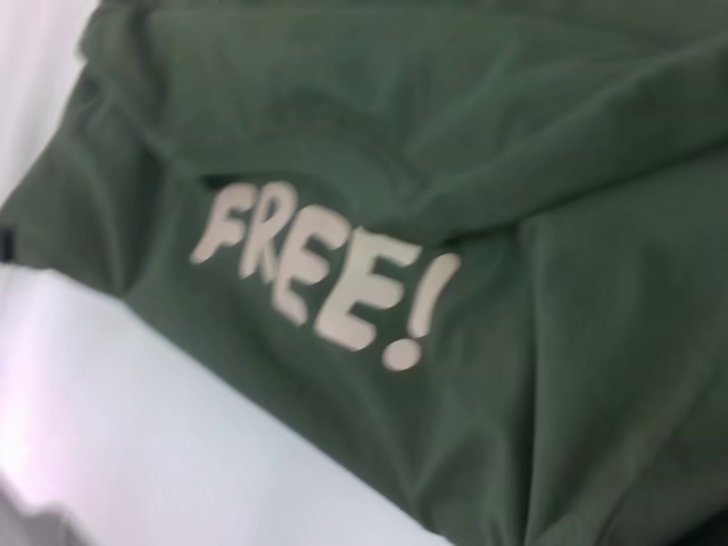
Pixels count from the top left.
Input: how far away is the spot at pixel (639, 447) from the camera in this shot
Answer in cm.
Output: 20.8
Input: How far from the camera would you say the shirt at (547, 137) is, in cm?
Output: 24.5
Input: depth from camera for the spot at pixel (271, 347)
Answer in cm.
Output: 33.4
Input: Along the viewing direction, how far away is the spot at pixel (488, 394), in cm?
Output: 24.4
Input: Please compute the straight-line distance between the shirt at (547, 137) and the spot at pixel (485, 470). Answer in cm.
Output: 11.9
